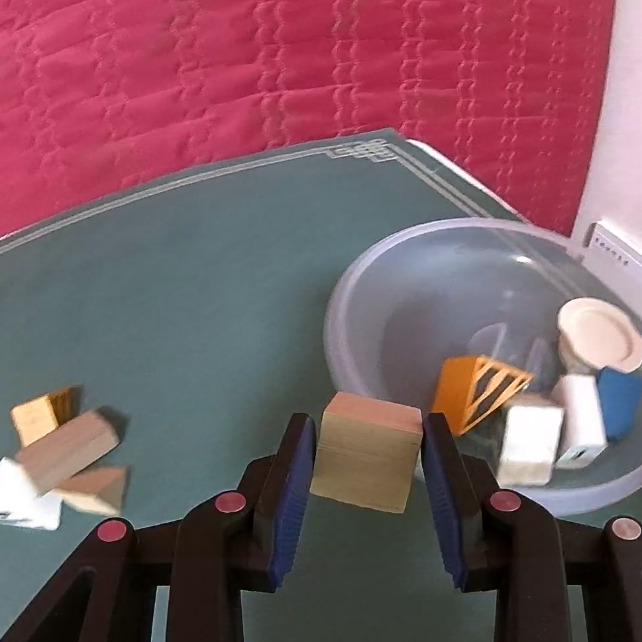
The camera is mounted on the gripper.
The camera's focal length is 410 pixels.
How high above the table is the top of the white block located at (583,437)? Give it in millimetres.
33 millimeters.

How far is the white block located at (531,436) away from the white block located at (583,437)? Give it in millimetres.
27 millimeters.

